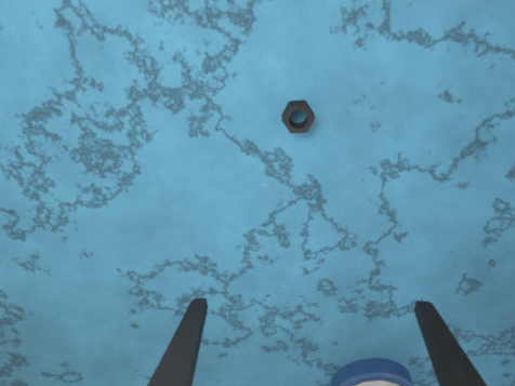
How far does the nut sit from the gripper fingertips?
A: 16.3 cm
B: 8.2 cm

A

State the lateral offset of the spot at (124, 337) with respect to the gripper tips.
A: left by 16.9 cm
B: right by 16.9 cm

A

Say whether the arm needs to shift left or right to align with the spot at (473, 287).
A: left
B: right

B

